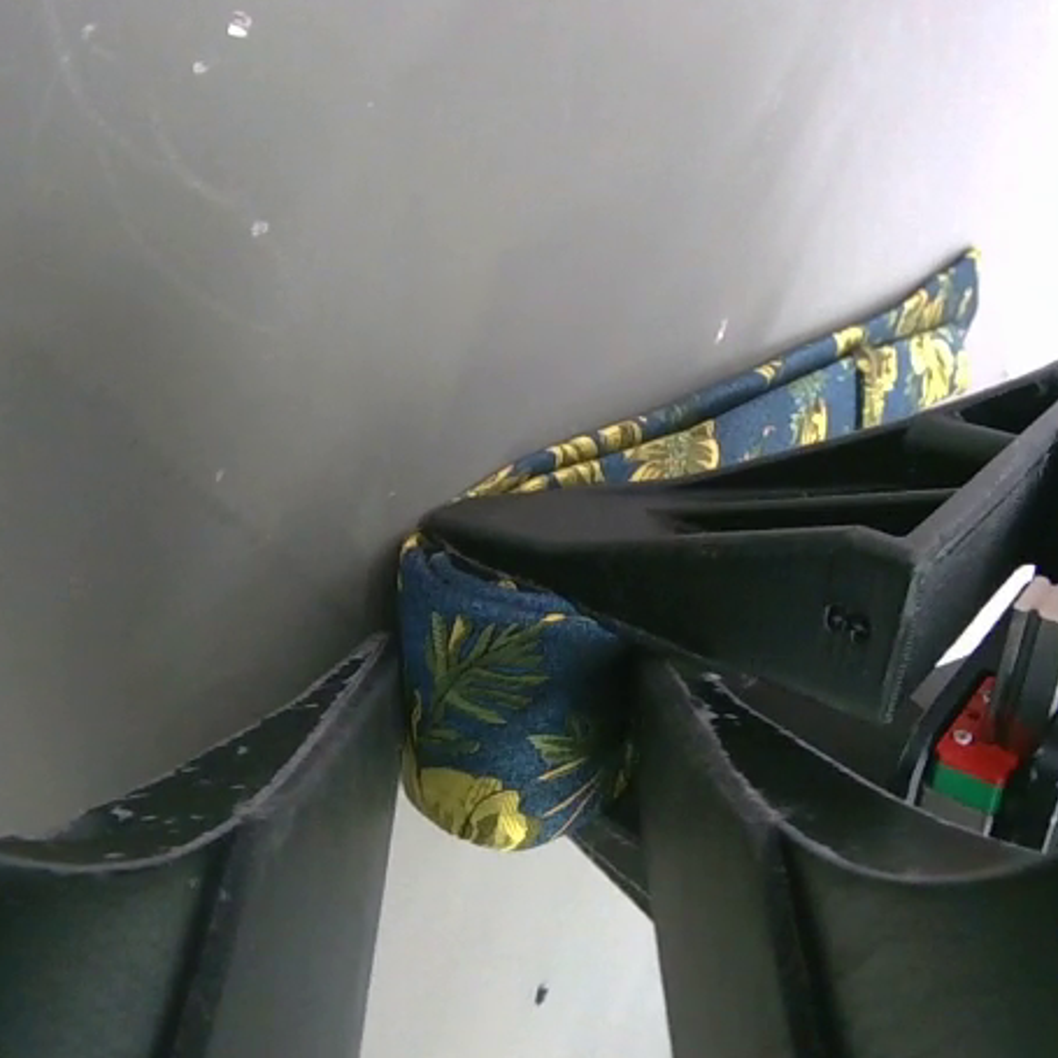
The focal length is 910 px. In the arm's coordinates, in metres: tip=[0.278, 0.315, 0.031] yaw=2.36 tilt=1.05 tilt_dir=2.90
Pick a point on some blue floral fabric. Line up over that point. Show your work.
Blue floral fabric: at (517, 708)
Going straight down, the gripper lands at: (427, 610)
Offset right in the image ≈ -0.017 m (measured in the arm's xy plane; from this camera angle, the point appears right of the landing spot)
Offset up in the image ≈ 0.001 m
Image right, in the arm's axes = (cos(yaw), sin(yaw)) = (cos(2.36), sin(2.36)) = (-0.710, 0.704)
Image up, in the arm's axes = (-sin(yaw), cos(yaw)) = (-0.704, -0.710)
Move = offset right × image right + offset up × image up = -0.017 × (-0.710, 0.704) + 0.001 × (-0.704, -0.710) = (0.011, -0.013) m
Target = tip + move = (0.278, 0.315) + (0.011, -0.013) = (0.289, 0.302) m
Distance to move = √(0.011² + (-0.013)²) = 0.017 m
Lined up before the move (within 0.02 m)? 0.017 < 0.02, so yes
